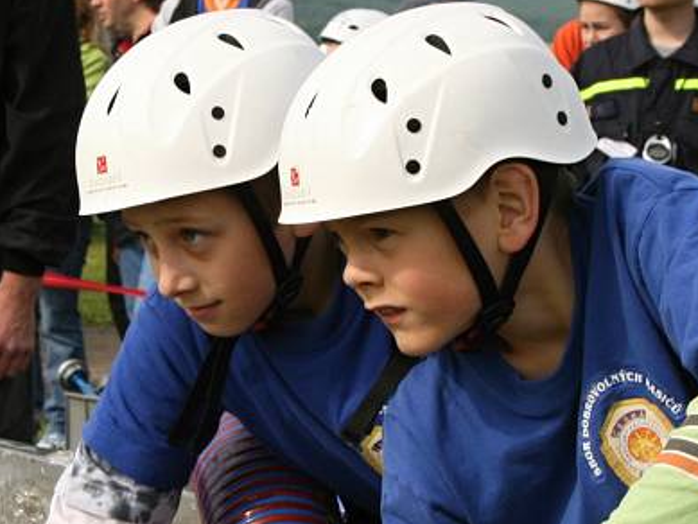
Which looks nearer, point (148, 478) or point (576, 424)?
point (576, 424)

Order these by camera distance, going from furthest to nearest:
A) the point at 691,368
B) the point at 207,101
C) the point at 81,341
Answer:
the point at 81,341 → the point at 207,101 → the point at 691,368

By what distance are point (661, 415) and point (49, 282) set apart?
243 inches

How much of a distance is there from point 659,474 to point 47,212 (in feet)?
10.6

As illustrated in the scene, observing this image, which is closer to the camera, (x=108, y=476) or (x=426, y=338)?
(x=426, y=338)

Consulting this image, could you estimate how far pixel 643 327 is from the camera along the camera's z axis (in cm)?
289

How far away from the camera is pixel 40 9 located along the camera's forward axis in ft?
18.2

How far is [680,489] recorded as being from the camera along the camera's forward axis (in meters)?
2.50

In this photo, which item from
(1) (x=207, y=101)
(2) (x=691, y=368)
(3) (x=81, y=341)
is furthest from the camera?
(3) (x=81, y=341)

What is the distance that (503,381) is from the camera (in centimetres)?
304

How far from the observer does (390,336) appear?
3.62 m

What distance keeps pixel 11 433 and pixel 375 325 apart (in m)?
2.31

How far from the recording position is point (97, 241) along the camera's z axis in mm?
19389

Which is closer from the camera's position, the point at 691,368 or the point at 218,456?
the point at 691,368

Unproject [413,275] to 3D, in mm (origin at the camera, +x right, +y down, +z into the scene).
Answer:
(90, 19, 2922)

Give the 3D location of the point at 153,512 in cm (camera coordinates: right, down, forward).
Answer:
(-35, 45, 376)

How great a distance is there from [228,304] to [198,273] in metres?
0.07

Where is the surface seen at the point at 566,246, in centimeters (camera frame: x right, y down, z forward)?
(31, -2, 302)

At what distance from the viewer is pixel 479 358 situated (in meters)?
3.07

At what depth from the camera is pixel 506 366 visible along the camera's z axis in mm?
3046

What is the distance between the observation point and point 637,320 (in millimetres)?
2891

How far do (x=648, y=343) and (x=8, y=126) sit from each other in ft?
9.87

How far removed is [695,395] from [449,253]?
39 cm
